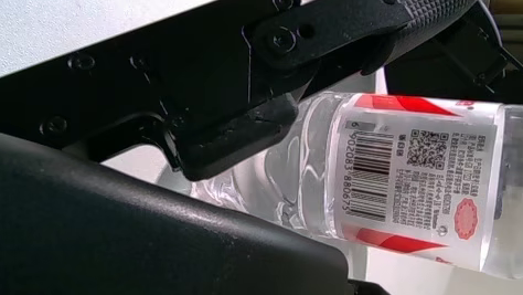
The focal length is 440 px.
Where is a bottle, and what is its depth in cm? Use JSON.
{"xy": [493, 189], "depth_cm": 11.3}
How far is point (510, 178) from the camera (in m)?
0.113
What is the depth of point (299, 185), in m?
0.140
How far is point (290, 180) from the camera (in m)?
0.141
